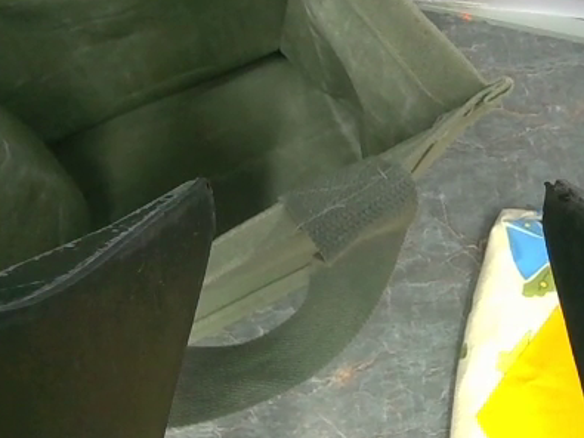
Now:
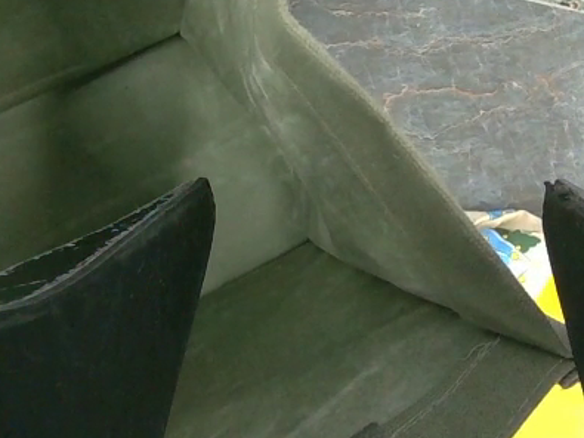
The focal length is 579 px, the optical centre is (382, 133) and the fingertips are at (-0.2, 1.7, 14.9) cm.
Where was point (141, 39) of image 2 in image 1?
[252, 50]
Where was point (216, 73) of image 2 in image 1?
[306, 83]
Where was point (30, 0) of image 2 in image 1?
out of view
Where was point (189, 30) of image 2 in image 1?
[287, 39]
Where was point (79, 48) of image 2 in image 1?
[209, 49]
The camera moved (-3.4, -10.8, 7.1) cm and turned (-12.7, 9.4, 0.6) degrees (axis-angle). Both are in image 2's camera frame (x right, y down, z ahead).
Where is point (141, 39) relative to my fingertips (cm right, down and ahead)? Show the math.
Same point in image 1: (252, 50)
Lens distortion: small
Corrected for the turn = (252, 50) rotated by (12.7, -9.4, -0.6) degrees = (134, -94)
Disparity in y = -94 - 39 = -133 px
Pixels from centre = -94 - 133 = -227 px
Depth = (focal length * move down - pixels from centre * move ahead) / disparity = (579 * (-10.8) - (-227) * 7.1) / (-133) = (-6253.2 - (-1611.7)) / (-133) = -4641.5 / (-133) = 34.9 cm
Right of the camera ~ -14.7 cm
Down from the camera ~ -5.7 cm
From the fingertips = (right, down, depth) - fingertips = (-14.7, -5.7, 34.9) - (-0.2, 1.7, 14.9) = (-14.5, -7.4, 20.0) cm
Between the fingers? no
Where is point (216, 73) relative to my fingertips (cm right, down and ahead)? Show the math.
Same point in image 1: (306, 83)
Lens distortion: small
Corrected for the turn = (306, 83) rotated by (12.7, -9.4, -0.6) degrees = (199, -54)
Disparity in y = -54 - 73 = -127 px
Pixels from centre = -54 - 133 = -187 px
Depth = (focal length * move down - pixels from centre * move ahead) / disparity = (579 * (-10.8) - (-187) * 7.1) / (-127) = (-6253.2 - (-1327.7)) / (-127) = -4925.5 / (-127) = 38.8 cm
Right of the camera = (x - centre x) * depth / focal length = (216 - 382) * 38.8 / 579 = -11.1 cm
Down from the camera = (y - centre y) * depth / focal length = (73 - 133) * 38.8 / 579 = -4.0 cm
From the fingertips = (right, down, depth) - fingertips = (-11.1, -4.0, 38.8) - (-0.2, 1.7, 14.9) = (-10.9, -5.7, 23.9) cm
Between the fingers? no
